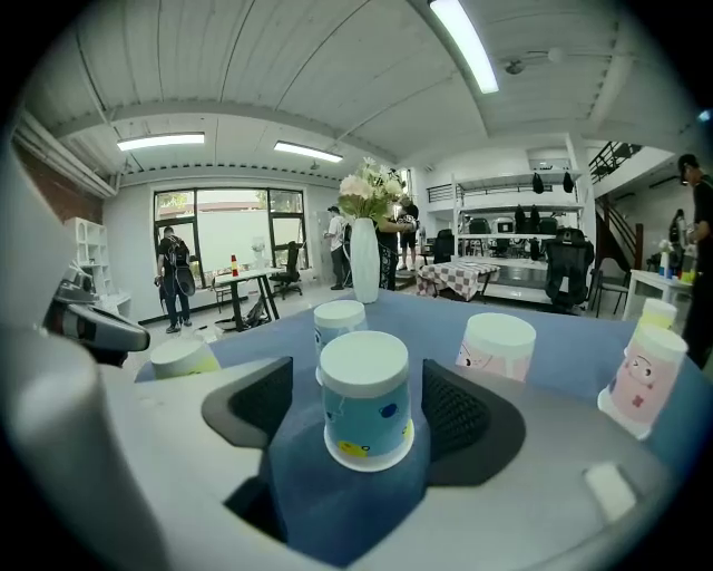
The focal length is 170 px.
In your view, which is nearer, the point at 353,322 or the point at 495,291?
the point at 353,322

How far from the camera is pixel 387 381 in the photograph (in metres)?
0.068

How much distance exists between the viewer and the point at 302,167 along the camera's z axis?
343.1 centimetres

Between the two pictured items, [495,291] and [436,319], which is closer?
[436,319]

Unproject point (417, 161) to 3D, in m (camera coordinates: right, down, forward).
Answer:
(1.232, -2.499, 3.025)

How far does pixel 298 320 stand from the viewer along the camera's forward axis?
13.69 inches

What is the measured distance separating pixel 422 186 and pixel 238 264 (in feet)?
26.339

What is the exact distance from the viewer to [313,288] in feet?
12.691

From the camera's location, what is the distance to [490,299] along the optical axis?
2218 mm

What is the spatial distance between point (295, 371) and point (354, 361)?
0.157 meters

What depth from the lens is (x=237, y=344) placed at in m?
0.253

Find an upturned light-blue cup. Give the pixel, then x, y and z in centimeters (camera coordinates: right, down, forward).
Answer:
(367, 392), at (0.4, 5.0, 6.6)

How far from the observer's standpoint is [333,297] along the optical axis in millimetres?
3162

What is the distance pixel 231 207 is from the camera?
10.059ft

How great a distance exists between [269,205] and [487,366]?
4577mm

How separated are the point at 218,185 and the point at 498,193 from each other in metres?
9.166

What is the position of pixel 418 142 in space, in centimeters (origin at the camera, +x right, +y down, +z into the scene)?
(114.0, -263.3, 260.1)

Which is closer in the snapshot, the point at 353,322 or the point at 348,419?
the point at 348,419
